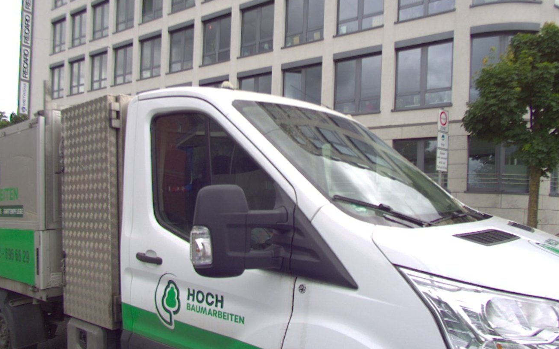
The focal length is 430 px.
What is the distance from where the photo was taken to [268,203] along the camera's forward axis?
2.61 m

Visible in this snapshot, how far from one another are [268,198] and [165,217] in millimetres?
1162

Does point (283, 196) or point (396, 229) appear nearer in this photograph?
point (396, 229)

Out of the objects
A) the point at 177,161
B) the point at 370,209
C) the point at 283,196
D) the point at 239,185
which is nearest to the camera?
the point at 177,161

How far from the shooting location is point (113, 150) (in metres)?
2.50

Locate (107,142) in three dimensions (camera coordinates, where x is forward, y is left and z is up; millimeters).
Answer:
(2895, 1174, 211)

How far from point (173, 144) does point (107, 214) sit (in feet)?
2.28

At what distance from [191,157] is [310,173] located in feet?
4.85

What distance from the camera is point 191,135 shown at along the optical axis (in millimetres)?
2714

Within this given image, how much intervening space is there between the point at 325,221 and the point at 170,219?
1598mm

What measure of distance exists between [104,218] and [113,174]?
52 cm

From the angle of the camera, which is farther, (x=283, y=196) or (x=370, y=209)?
(x=370, y=209)

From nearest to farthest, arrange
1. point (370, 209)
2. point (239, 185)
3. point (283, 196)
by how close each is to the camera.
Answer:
point (283, 196), point (370, 209), point (239, 185)

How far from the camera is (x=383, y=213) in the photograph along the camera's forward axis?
126 inches

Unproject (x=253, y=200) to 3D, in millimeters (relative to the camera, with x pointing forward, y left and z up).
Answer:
(2696, 162, -161)

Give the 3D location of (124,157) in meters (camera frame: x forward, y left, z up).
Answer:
(2.57, 0.94, 0.10)

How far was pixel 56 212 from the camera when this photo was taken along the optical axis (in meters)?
3.02

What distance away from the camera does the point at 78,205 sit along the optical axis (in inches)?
120

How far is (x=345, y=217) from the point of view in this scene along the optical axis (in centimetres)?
289

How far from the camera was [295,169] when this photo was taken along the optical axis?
3.74m

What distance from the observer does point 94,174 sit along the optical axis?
2.83 m

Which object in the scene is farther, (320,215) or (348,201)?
(348,201)

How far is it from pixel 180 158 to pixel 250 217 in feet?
1.87
